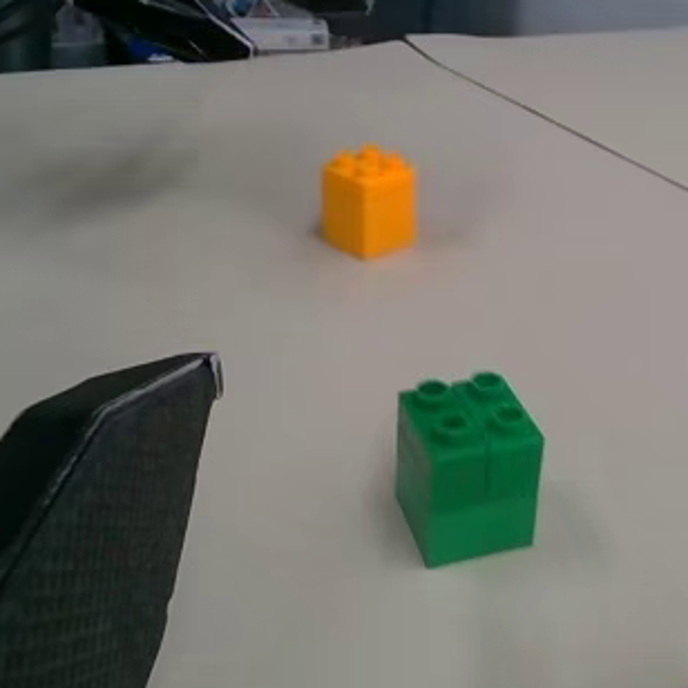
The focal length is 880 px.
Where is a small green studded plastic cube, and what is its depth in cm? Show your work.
Location: (467, 441)
Endpoints: (469, 380), (469, 557)
Size in pixels = 557 − 380 = 177 px
True size ≈ 4.8 cm
Depth = focal length × true size ÷ size in pixels = 880 × 4.8 ÷ 177 = 23.9 cm
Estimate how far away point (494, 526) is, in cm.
23.5
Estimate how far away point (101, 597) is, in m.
0.07
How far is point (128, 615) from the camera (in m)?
0.07
